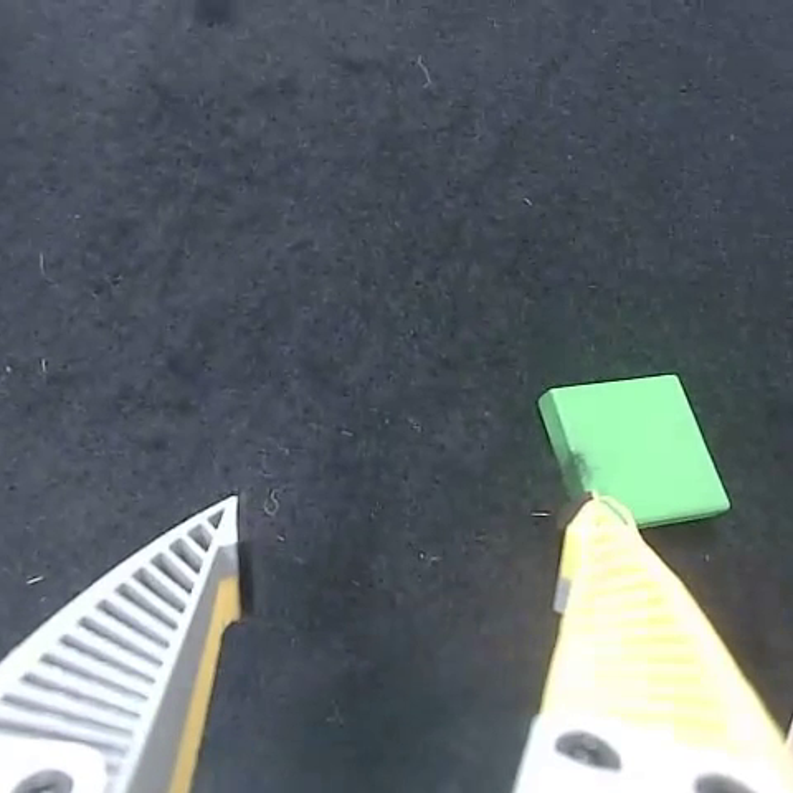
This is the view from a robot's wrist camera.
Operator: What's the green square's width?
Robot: 3.5 cm
